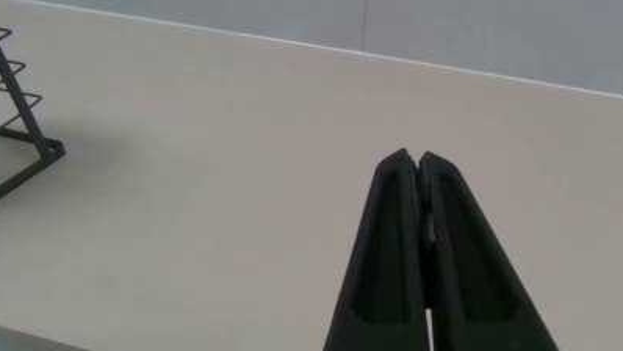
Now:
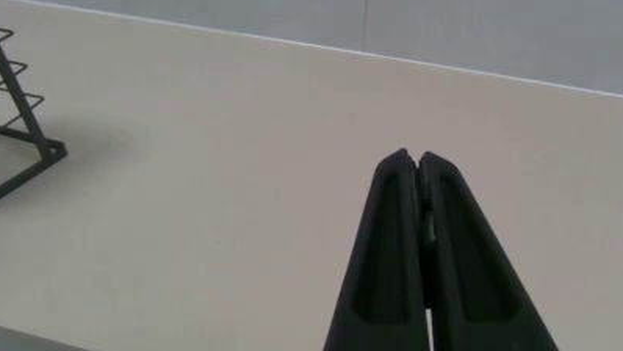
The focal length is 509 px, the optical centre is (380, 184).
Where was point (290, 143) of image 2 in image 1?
[290, 143]
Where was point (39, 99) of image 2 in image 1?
[37, 98]
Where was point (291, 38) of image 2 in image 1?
[291, 38]
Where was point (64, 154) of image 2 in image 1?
[62, 153]
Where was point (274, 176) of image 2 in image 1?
[274, 176]
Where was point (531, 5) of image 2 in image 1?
[530, 5]
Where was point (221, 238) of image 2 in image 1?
[221, 238]
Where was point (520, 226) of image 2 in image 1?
[519, 226]
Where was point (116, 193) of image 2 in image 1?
[116, 193]
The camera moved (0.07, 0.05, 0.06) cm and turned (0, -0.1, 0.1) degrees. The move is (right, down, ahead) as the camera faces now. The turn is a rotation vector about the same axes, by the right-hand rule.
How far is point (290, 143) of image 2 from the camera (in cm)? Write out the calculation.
In image 1: (290, 143)
Lens distortion: small
Without the rotation = (290, 143) rotated by (0, 0.1, -0.1) degrees = (291, 143)
Parallax in x = 291 - 290 = 1 px, too small to triangulate
Depth by eye ~ 53.4 cm
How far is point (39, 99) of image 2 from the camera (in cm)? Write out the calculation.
In image 1: (37, 98)
Lens distortion: small
Without the rotation = (37, 98) rotated by (0, 0.1, -0.1) degrees = (38, 99)
Parallax in x = 38 - 39 = -1 px, too small to triangulate
Depth by eye ~ 57.3 cm
